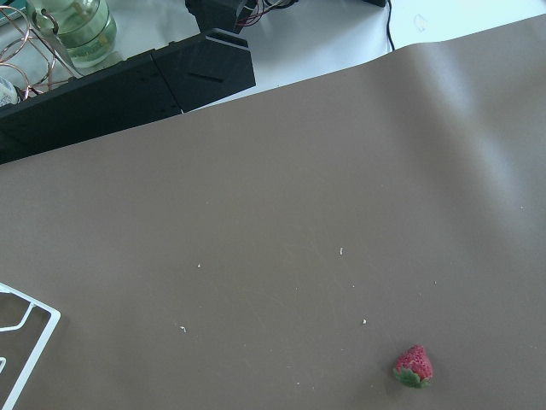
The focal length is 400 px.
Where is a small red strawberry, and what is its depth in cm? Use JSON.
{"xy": [412, 369], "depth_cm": 34.4}
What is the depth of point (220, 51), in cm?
45.2
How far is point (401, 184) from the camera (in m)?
0.419
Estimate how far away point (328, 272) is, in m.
0.398
